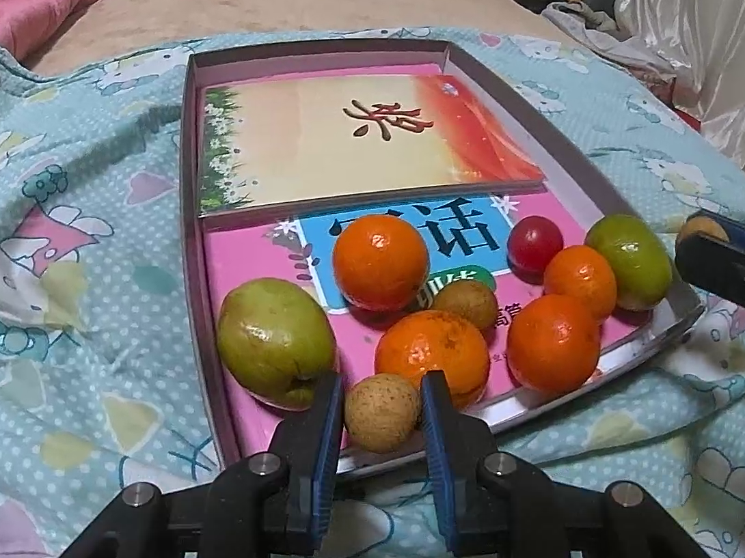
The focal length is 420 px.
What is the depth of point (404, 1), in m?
0.528
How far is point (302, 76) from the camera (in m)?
0.299
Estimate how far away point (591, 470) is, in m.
0.141
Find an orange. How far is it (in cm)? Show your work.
Position in the image: (379, 257)
Edges: (380, 214), (380, 311)
Span in the image = 311 - 214 = 97 px
True span ~ 3.7 cm
Distance from the camera = focal length * true span / span in the image = 420 * 3.7 / 97 = 16.0 cm
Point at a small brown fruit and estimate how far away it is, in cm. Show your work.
Position in the image: (466, 298)
Edges: (442, 288), (498, 314)
Span in the image = sqrt((498 - 442)**2 + (314 - 288)**2) = 62 px
True span ~ 2.5 cm
Distance from the camera = focal length * true span / span in the image = 420 * 2.5 / 62 = 16.9 cm
